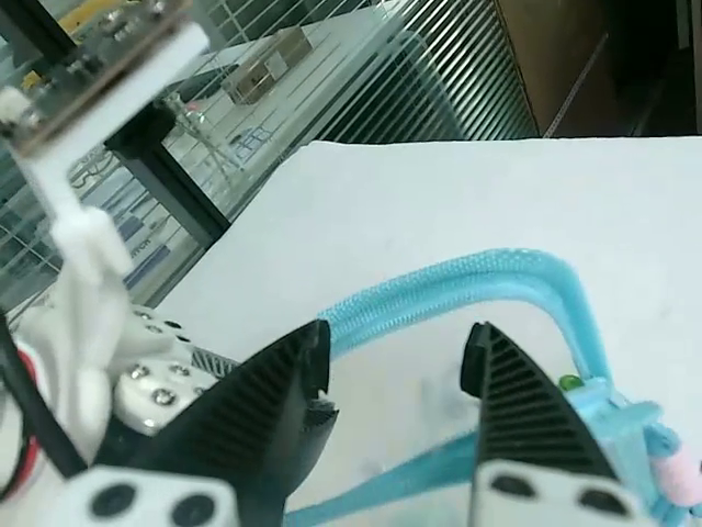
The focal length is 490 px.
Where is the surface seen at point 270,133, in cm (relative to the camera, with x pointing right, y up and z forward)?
(-14.6, 20.7, 78.6)

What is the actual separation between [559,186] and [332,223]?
0.248 meters

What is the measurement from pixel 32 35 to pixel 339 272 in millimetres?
430

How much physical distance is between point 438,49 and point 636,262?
79.1 centimetres

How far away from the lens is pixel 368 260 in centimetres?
49.8

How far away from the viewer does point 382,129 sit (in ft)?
3.090

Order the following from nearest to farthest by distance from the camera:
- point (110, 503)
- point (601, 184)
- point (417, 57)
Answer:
point (110, 503) < point (601, 184) < point (417, 57)

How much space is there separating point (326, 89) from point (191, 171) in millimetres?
275

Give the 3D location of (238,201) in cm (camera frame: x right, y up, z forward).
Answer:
(-18.7, 9.4, 74.5)

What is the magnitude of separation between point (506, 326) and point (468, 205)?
0.152 metres

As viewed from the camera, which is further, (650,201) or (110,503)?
(650,201)

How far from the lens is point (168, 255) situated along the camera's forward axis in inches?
27.40

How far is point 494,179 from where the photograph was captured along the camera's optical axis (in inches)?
19.49

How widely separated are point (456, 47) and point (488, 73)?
0.120 metres

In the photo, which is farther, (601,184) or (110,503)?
(601,184)

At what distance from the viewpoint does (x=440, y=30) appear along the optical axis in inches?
39.79

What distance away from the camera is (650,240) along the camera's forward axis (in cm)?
36.7

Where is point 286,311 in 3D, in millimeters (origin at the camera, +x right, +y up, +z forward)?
(-77, -48, 501)

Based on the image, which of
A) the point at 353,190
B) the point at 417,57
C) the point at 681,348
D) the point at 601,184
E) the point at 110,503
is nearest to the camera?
the point at 110,503

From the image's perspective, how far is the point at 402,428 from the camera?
0.354 m

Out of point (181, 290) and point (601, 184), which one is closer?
point (601, 184)

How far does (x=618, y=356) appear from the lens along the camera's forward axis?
32.1cm

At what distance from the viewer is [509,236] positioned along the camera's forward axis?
0.434m
